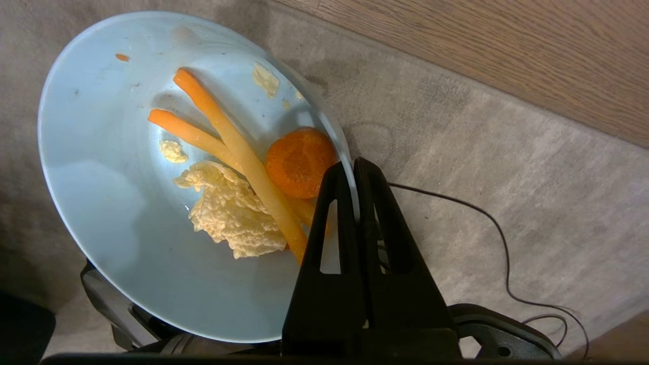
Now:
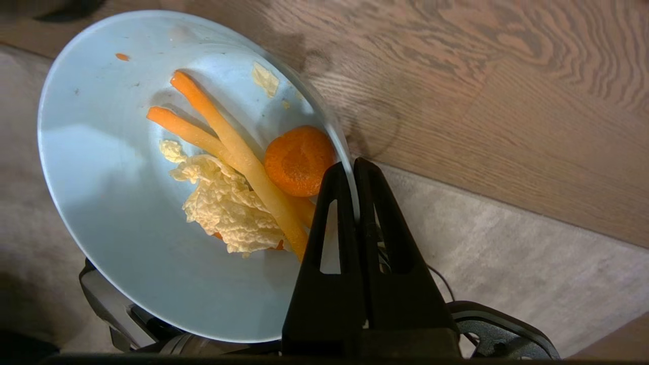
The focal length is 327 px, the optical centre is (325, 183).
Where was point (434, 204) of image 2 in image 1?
[488, 121]
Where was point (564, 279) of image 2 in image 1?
[629, 224]
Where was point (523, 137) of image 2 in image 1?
[607, 23]
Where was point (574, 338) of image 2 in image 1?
[629, 301]
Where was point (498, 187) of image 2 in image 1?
[567, 98]
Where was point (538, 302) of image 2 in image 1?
[594, 255]
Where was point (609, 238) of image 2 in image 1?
out of view
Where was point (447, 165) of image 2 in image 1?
[509, 65]
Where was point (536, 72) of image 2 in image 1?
out of view
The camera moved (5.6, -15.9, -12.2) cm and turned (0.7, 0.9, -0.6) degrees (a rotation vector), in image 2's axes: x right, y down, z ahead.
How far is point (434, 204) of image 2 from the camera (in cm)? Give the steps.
In image 1: (488, 121)
Lens distortion: small
Without the rotation = (488, 121) rotated by (-0.7, -0.9, 0.6) degrees = (482, 127)
Shift in y = 127 - 204 = -77 px
Pixels from centre = 127 - 183 = -56 px
Depth = (focal length * move down - pixels from centre * move ahead) / shift = (327 * (-15.9) - (-56) * (-12.2)) / (-77) = (-5199.3 - 683.2) / (-77) = -5882.5 / (-77) = 76.4 cm
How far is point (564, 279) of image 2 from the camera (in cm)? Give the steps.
In image 1: (629, 224)
Lens distortion: small
Without the rotation = (629, 224) rotated by (-0.7, -0.9, 0.6) degrees = (620, 231)
Shift in x = 620 - 564 = 56 px
Pixels from centre = 620 - 325 = 295 px
Depth = (focal length * move right - pixels from centre * move ahead) / shift = (327 * 5.6 - 295 * (-12.2)) / 56 = (1831.2 - (-3599)) / 56 = 5430.2 / 56 = 97.0 cm
